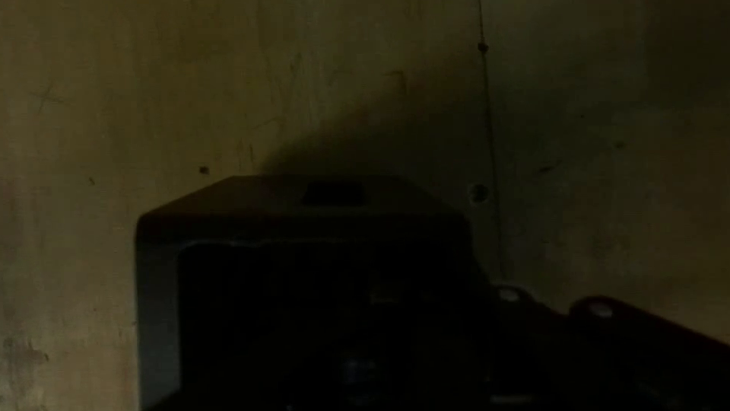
- the spot at pixel (440, 166) depth value: 27.0 cm.
- distance camera to the crate near (158, 315): 12.9 cm.
- lens-to-spot at pixel (678, 275) distance: 27.8 cm.
- d(the spot at pixel (187, 158), the crate near (158, 315)): 14.8 cm.
- the spot at pixel (187, 158) observed depth: 26.4 cm.
- the spot at pixel (183, 44) depth (from camera): 26.1 cm.
- line length the spot at pixel (440, 166) to the spot at pixel (678, 275): 12.6 cm.
- real distance the spot at pixel (157, 158) to the spot at pixel (18, 310): 10.2 cm.
